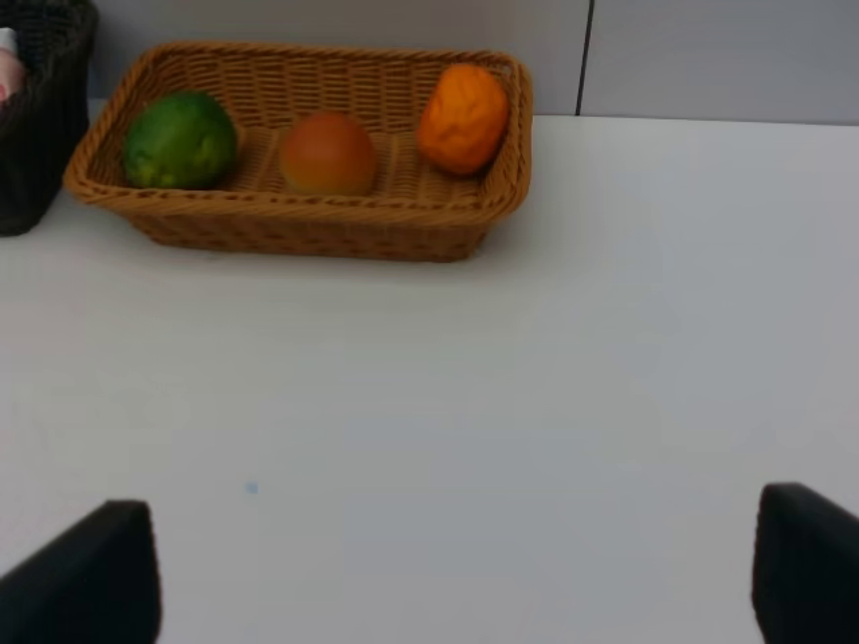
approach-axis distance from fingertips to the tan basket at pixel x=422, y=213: 38 cm.
